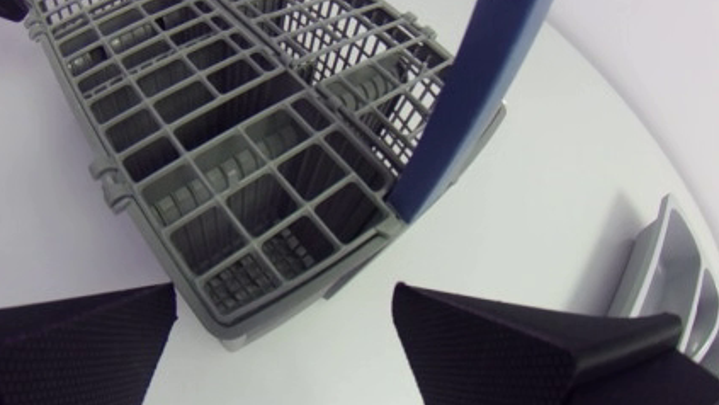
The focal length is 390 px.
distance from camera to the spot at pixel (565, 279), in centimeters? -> 28.3 centimeters
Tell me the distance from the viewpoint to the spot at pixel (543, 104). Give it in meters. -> 0.379 meters
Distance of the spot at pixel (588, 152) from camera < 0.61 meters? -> yes
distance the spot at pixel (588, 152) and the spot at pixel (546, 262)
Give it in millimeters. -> 168 millimeters
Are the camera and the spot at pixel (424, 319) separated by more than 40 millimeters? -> yes
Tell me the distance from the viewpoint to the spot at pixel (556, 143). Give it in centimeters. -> 35.5 centimeters
